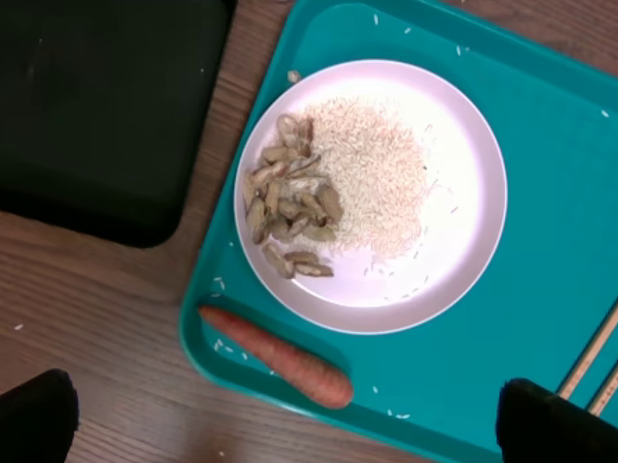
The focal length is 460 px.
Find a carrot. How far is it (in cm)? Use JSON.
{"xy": [310, 374], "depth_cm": 32.0}
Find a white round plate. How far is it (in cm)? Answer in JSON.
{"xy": [378, 297], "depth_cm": 33.5}
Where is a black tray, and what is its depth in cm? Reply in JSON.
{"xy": [28, 87], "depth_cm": 31.2}
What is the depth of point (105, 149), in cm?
31.8
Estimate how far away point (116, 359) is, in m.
0.339
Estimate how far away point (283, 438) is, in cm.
35.2
